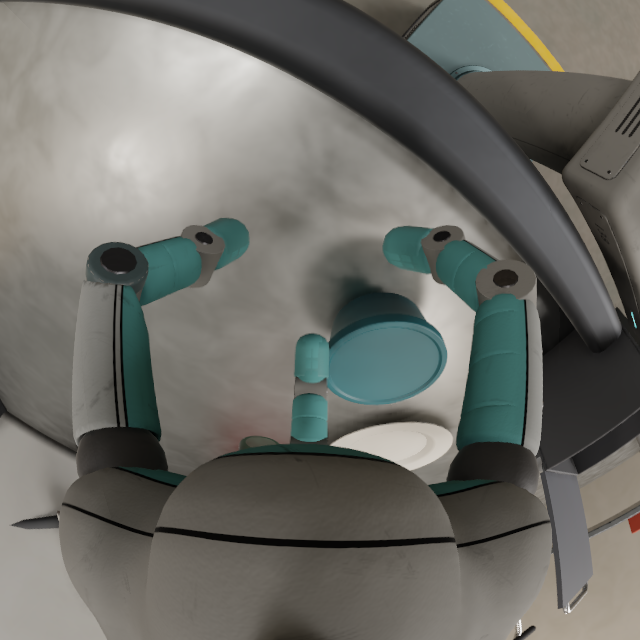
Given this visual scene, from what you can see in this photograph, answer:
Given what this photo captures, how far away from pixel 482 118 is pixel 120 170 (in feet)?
0.788

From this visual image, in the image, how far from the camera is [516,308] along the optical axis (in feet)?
0.252

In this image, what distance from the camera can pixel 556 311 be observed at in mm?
259

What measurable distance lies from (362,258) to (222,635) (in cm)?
23.0

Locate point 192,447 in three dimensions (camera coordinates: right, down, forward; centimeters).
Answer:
(-22.2, 22.2, 46.8)

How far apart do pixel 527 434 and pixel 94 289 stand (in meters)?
0.119

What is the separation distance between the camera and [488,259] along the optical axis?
9.7 centimetres

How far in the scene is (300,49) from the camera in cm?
9.9

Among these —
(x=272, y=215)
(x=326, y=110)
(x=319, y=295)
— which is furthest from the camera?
(x=319, y=295)

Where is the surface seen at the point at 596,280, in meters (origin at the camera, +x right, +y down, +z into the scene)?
(0.226, -0.032, 0.175)

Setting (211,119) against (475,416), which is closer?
(475,416)

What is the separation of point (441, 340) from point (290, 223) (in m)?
0.141

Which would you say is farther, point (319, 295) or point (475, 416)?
point (319, 295)

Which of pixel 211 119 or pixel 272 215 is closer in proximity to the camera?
pixel 211 119

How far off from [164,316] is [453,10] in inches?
33.12

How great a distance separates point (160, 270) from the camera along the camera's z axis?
95 millimetres

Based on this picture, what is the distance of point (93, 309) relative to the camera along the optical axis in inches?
2.67

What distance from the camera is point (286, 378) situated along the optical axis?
0.327 m

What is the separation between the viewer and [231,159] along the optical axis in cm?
17.9

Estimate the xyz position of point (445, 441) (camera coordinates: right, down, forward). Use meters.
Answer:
(0.190, 0.184, 0.409)

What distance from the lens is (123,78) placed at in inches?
5.11

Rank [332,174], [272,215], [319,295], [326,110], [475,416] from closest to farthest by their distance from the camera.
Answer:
1. [475,416]
2. [326,110]
3. [332,174]
4. [272,215]
5. [319,295]

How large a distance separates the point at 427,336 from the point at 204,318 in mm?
196
